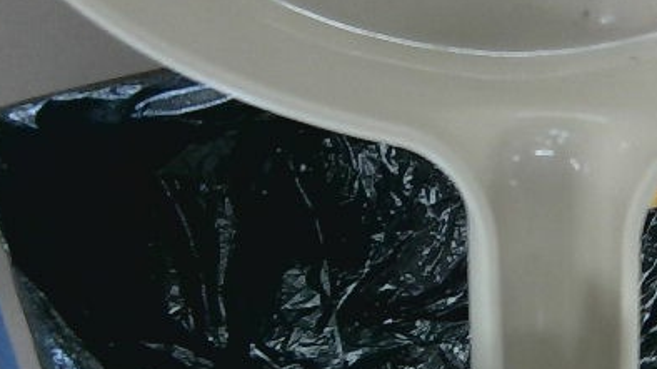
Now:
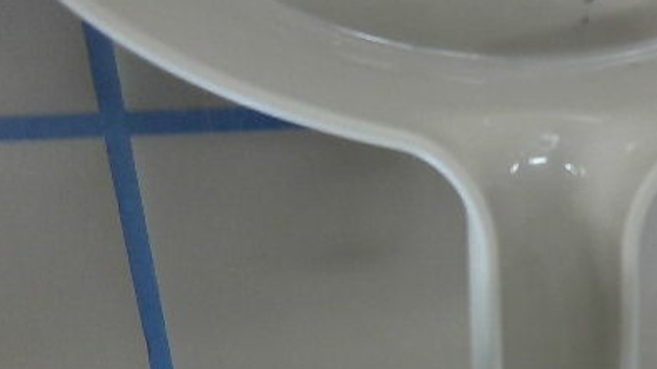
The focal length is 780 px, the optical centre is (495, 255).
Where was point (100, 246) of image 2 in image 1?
out of view
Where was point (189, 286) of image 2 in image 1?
out of view
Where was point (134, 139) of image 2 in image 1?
out of view
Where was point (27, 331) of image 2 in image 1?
out of view
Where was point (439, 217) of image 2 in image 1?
out of view
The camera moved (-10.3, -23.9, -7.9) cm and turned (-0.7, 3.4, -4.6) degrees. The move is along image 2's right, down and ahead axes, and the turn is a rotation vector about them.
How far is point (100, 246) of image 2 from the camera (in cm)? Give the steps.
Same point in image 1: out of view, so can't triangulate
Estimated depth ≈ 33.2 cm
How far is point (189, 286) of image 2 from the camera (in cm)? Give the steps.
Same point in image 1: out of view, so can't triangulate
Estimated depth ≈ 34.1 cm
